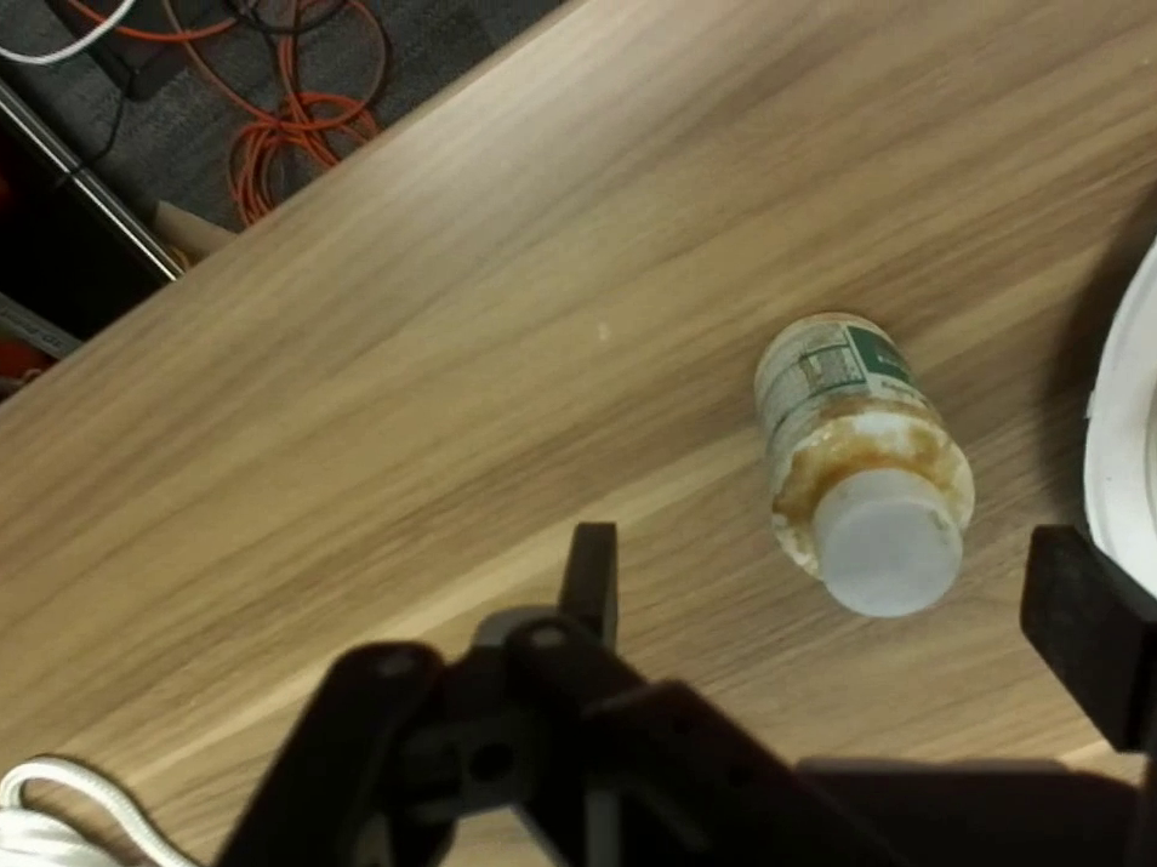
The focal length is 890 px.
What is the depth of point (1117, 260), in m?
0.23
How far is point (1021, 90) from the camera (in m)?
0.22
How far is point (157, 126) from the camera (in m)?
1.28
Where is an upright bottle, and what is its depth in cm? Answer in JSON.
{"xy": [850, 412], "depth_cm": 17.8}
